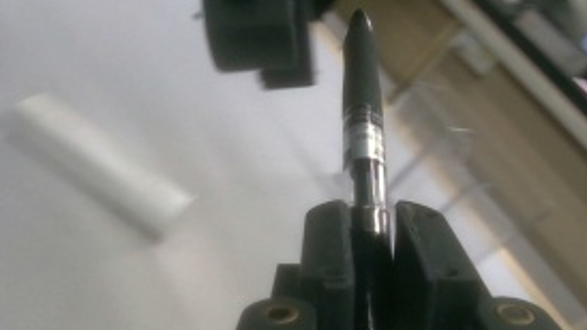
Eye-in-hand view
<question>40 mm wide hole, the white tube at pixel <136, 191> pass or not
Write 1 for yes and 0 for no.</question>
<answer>1</answer>
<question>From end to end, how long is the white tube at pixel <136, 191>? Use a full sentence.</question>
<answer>Measured end to end, the white tube at pixel <136, 191> is approximately 87 mm.</answer>
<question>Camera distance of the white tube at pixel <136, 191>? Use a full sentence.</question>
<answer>The scene depth at the white tube at pixel <136, 191> is 220 mm.</answer>
